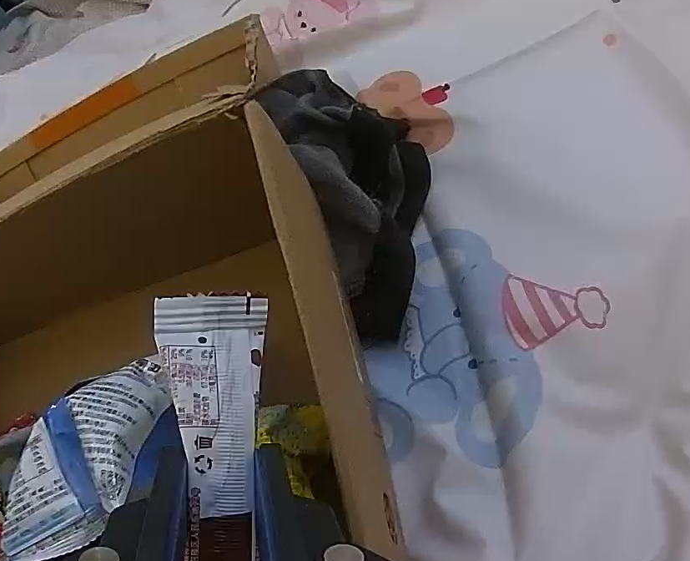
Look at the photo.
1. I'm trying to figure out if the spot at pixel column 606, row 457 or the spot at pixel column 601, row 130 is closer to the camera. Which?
spot at pixel column 606, row 457
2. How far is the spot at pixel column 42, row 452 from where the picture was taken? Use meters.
0.170
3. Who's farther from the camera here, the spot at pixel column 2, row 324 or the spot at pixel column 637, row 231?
spot at pixel column 2, row 324
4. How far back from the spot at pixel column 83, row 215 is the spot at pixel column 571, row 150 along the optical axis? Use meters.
0.052
